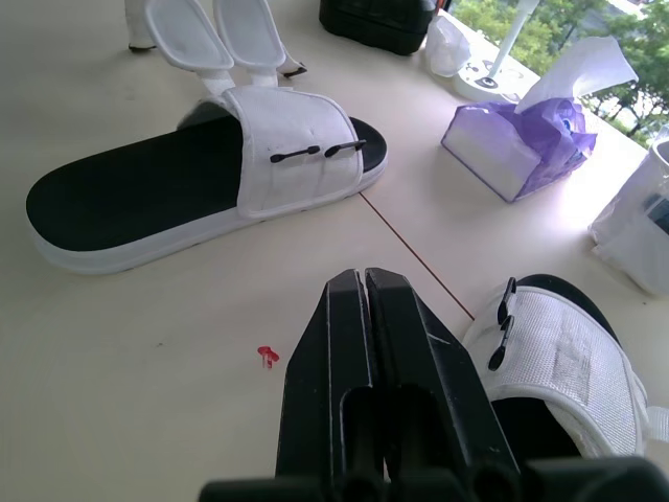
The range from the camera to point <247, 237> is 28.3 centimetres.
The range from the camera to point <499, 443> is 6.0 centimetres.
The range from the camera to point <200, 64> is 27.9 centimetres.
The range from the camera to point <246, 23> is 30.3 centimetres.
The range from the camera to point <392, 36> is 49.8 centimetres.
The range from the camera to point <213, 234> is 26.4 centimetres.
